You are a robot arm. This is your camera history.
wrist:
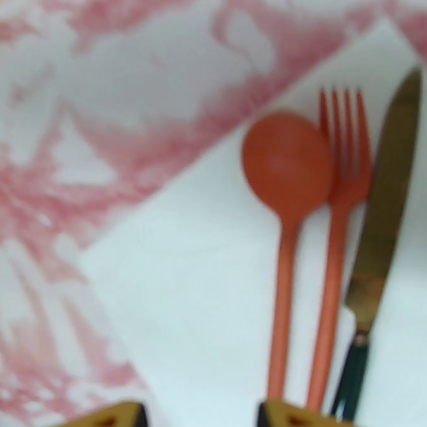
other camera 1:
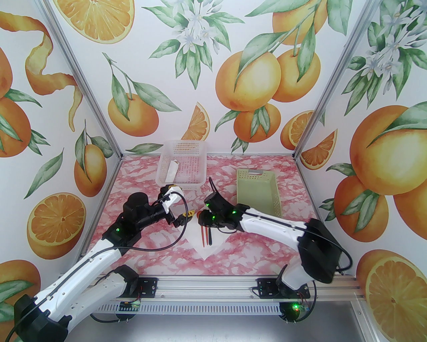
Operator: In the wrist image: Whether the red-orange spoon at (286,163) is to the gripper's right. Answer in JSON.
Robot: {"answer": true}
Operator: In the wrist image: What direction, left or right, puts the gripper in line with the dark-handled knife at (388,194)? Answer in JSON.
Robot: {"answer": "right"}
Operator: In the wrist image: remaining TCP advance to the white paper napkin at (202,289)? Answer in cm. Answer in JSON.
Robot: {"answer_cm": 10.5}
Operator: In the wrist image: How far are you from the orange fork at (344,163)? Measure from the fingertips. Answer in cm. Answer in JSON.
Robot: {"answer_cm": 11.5}
